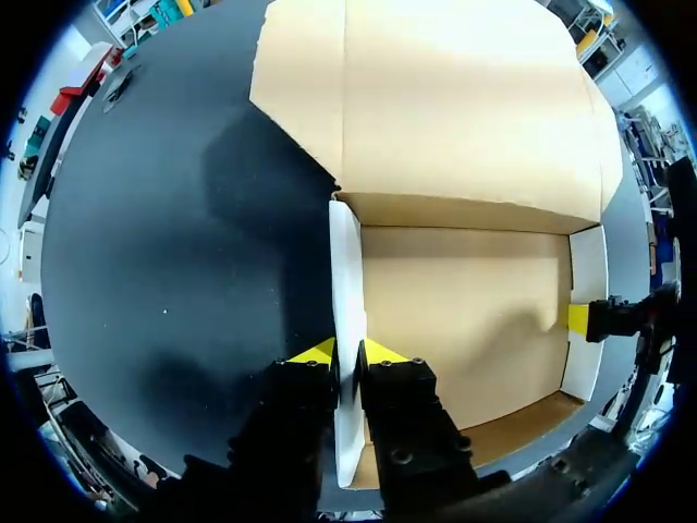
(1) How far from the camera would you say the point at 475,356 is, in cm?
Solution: around 12.1 cm
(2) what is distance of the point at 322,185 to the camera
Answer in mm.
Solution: around 123 mm
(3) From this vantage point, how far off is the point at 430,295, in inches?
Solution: around 4.8 in
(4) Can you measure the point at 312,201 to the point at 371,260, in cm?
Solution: around 4.6 cm
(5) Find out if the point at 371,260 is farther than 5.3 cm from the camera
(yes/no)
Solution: yes
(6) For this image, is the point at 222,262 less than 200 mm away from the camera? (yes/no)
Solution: yes
